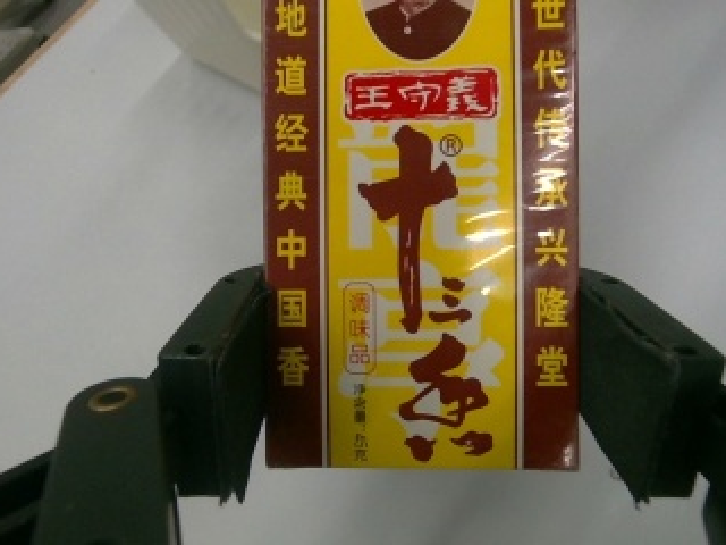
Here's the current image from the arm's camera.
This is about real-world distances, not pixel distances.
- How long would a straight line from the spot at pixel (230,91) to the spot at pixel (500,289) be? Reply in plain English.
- Just about 22.5 cm.
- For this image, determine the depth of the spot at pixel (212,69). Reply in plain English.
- The depth is 27.4 cm.
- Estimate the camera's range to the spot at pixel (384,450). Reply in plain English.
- Maybe 8.4 cm.
